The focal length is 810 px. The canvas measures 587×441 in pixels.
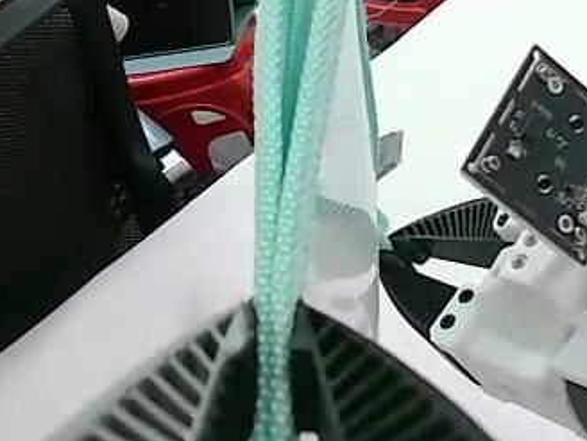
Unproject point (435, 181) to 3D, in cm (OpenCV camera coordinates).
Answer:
(9.6, -2.6, 54.1)

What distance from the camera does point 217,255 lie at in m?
0.55

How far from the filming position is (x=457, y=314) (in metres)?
0.26

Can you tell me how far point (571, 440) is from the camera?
0.38 m

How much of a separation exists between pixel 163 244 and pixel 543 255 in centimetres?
38.0

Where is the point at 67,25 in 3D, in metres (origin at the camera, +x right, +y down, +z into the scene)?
(-0.172, -0.147, 0.610)

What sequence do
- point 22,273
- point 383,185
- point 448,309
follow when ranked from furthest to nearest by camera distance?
point 22,273 > point 383,185 > point 448,309

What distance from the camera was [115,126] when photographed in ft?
2.41

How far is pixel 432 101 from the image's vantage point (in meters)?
0.61

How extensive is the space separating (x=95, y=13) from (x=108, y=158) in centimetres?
17.1

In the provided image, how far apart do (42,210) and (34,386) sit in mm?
217

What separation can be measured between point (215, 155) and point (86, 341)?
3.568 feet

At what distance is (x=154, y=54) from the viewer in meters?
1.50

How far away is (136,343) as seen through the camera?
0.52 metres

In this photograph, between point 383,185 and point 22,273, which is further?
point 22,273

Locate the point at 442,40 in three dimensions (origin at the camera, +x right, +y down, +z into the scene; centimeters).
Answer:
(12.6, -15.1, 66.8)

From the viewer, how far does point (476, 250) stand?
27.8 centimetres

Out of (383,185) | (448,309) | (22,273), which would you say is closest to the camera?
(448,309)

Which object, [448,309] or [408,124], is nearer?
[448,309]

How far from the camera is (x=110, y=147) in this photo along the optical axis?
754 millimetres

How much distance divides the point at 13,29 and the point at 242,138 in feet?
3.48
